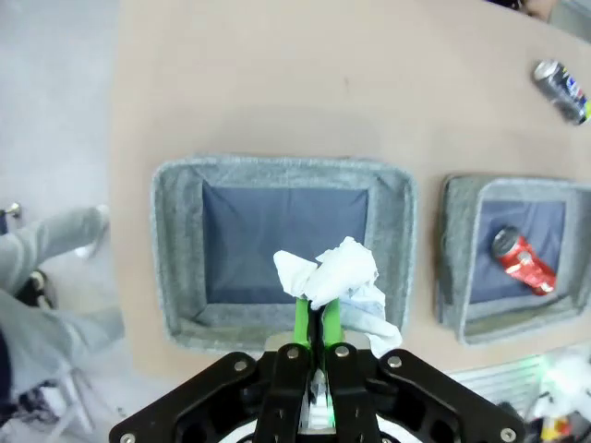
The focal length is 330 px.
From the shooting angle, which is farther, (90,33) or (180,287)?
(90,33)

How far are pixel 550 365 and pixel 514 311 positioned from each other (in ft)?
1.408

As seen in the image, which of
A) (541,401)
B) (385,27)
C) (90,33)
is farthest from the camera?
(90,33)

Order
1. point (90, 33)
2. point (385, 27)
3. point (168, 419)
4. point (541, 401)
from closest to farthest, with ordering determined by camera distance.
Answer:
1. point (168, 419)
2. point (385, 27)
3. point (541, 401)
4. point (90, 33)

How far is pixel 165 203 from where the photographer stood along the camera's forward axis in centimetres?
37.5

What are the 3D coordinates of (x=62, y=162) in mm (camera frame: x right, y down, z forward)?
(-1075, -291, 1257)

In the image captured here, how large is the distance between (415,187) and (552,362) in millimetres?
730

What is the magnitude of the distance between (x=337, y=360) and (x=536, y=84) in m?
0.535

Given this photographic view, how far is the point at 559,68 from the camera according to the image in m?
0.346

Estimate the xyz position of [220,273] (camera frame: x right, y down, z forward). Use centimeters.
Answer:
(-10.0, 6.2, 42.9)

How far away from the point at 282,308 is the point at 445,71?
0.394m

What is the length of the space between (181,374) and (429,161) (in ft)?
1.558

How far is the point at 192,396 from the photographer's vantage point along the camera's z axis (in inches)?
3.56

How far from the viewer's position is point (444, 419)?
79 mm

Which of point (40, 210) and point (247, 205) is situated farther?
point (40, 210)

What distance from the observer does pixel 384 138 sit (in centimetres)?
41.0

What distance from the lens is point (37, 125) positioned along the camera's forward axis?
121.8 cm

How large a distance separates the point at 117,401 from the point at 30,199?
115.7 cm

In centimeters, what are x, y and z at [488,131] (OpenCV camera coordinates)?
(27.2, -13.4, 40.9)

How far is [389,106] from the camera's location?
15.84 inches

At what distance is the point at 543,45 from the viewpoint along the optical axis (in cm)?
38.3

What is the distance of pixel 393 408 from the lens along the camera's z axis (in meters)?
0.097

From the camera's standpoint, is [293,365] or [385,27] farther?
[385,27]
